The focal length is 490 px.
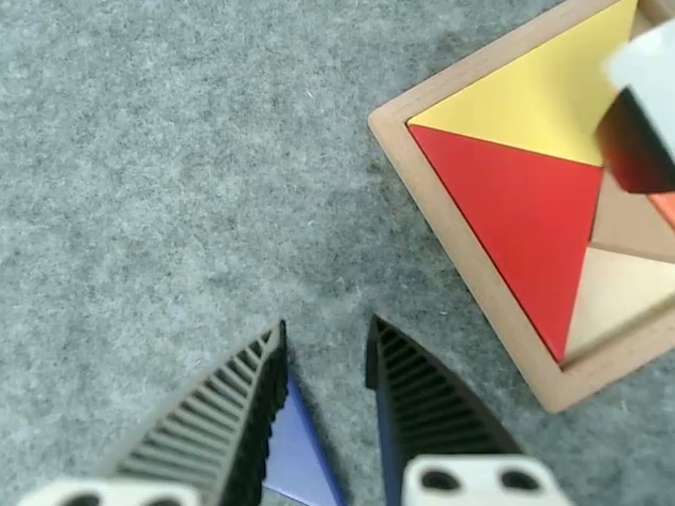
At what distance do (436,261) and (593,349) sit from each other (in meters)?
0.060

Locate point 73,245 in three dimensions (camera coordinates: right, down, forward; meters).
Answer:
(-0.106, -0.003, 0.194)

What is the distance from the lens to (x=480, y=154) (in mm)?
183

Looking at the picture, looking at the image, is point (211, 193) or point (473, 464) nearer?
point (473, 464)

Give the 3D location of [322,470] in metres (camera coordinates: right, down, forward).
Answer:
(-0.005, 0.074, 0.166)

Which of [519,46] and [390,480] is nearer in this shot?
[390,480]

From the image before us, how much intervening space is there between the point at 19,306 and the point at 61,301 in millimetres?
18

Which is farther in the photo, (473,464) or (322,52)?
(322,52)

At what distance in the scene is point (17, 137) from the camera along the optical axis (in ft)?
0.677

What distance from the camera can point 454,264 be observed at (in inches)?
7.09

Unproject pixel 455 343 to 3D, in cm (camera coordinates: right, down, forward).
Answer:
(4.3, 3.3, 17.9)

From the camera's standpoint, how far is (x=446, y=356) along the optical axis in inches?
7.04

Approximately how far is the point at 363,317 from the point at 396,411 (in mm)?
85

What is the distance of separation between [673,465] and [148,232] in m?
0.210

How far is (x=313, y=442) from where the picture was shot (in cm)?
16.8

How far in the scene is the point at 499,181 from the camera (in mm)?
181

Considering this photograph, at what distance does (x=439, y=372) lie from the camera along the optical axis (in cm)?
10.6

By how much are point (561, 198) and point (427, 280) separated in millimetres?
56

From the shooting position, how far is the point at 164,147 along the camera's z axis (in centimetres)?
20.0

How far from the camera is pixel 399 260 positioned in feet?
0.604

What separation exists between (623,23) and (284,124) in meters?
0.133
